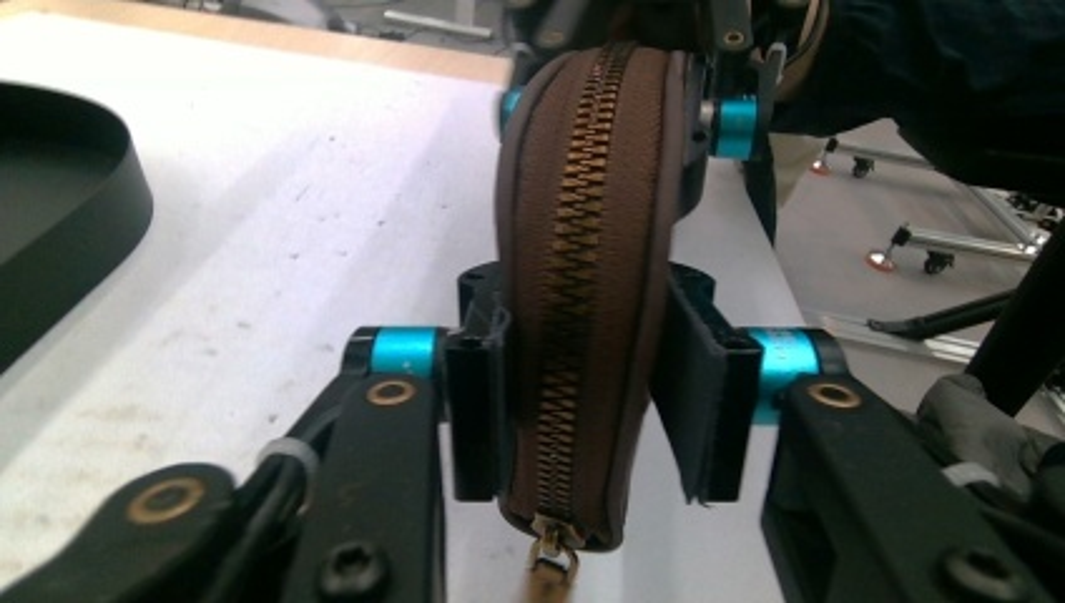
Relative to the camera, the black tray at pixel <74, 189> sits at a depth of 0.239 meters.
